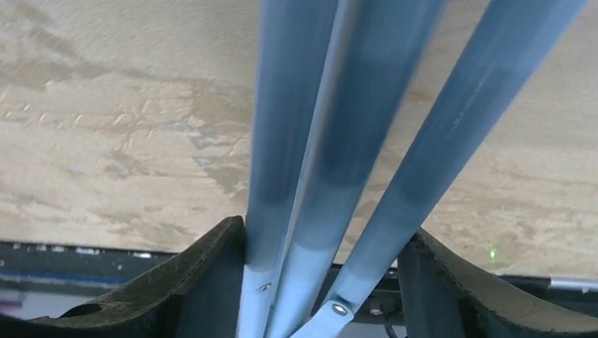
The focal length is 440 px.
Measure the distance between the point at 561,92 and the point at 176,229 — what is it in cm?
23.1

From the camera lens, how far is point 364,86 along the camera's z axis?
92mm

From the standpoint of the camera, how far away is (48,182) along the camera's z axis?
0.25 m

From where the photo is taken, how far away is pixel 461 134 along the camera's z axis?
0.09 metres

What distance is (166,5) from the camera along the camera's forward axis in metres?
0.14

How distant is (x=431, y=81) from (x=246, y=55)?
6.6cm

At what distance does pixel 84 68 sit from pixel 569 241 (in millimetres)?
261

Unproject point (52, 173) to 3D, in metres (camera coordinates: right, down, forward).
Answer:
(-0.132, 0.003, 0.242)

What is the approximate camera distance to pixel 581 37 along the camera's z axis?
12.9 centimetres

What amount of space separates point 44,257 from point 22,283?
3.46 inches

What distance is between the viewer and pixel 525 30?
0.07 metres

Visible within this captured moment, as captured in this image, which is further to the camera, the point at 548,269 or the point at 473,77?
the point at 548,269

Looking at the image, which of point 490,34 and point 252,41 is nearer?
point 490,34

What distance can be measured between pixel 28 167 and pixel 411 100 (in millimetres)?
202

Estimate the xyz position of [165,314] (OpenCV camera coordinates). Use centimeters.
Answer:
(-2.3, 2.5, 7.6)

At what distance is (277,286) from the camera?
16.6 centimetres

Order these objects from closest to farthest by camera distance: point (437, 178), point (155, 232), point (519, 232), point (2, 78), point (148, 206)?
point (437, 178), point (2, 78), point (519, 232), point (148, 206), point (155, 232)

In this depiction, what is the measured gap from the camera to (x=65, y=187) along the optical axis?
0.25 metres

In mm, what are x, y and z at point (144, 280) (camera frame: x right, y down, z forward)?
(-32, 23, 93)

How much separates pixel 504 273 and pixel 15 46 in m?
0.30

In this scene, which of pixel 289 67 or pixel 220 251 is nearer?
pixel 289 67

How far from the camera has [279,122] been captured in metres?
0.10

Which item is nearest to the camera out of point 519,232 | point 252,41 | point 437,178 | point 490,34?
point 490,34
